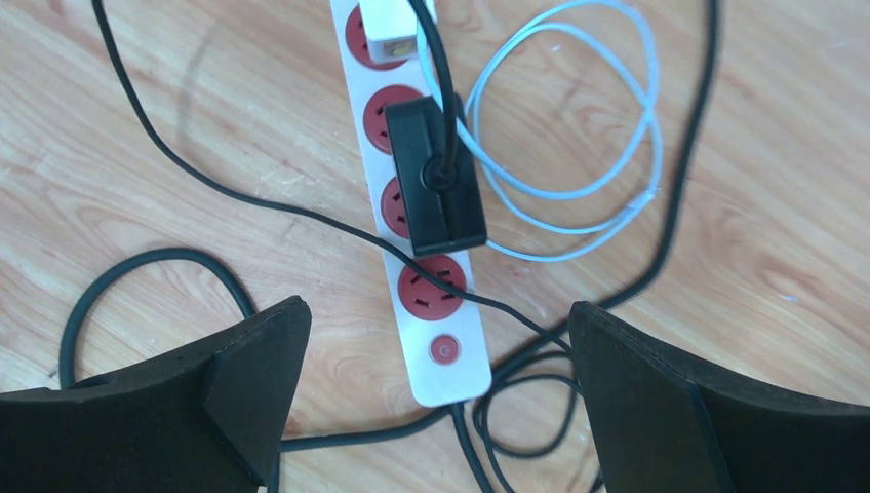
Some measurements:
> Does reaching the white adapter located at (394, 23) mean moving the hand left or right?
Left.
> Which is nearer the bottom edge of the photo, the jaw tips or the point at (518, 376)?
The point at (518, 376).
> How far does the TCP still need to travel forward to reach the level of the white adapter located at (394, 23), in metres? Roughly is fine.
0.12 metres.
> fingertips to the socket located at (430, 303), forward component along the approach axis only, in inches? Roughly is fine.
2 inches.
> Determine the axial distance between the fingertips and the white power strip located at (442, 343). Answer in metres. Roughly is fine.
0.03 metres.
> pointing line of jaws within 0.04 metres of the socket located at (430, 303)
No.
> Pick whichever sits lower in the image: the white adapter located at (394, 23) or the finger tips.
The finger tips.
